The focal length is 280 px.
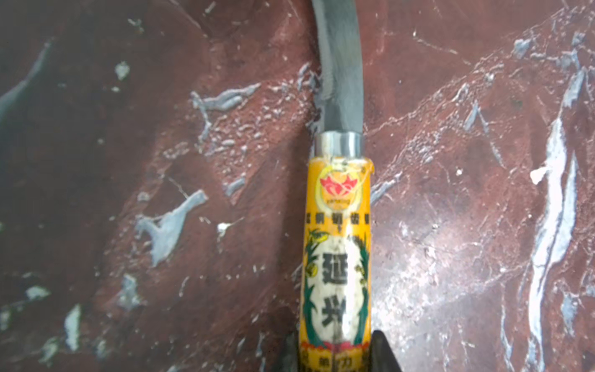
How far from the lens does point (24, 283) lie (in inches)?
3.85

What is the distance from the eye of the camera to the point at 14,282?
98mm

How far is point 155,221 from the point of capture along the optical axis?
0.101 m

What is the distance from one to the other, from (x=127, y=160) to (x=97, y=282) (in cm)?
3.7

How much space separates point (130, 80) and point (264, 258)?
2.87 inches

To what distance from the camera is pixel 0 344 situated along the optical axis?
0.316ft

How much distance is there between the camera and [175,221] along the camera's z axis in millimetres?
101

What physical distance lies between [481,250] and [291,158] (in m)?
0.085

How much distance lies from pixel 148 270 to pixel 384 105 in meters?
0.101

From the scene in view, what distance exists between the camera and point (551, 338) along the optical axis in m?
0.107

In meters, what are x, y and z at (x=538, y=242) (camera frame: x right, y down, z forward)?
(0.105, 0.023, 0.110)

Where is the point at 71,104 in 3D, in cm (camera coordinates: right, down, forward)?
(-7.2, -2.5, 10.2)

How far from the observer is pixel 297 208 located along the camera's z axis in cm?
10.4

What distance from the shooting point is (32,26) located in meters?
0.103

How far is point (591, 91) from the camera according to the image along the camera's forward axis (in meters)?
0.116

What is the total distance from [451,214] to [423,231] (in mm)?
14

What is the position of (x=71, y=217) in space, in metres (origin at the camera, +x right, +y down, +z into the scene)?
(-0.070, 0.009, 0.100)

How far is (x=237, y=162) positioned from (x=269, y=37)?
0.046m
